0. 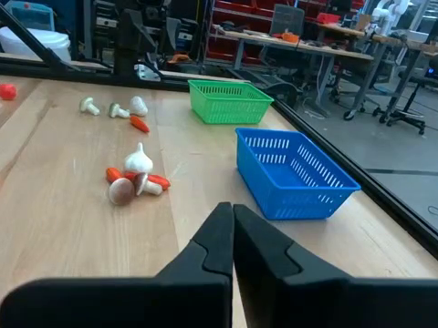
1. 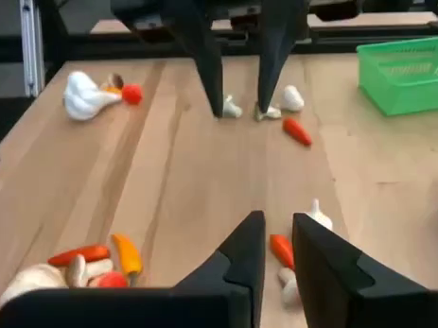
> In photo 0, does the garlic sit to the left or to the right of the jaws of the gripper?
left
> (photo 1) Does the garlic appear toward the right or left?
left
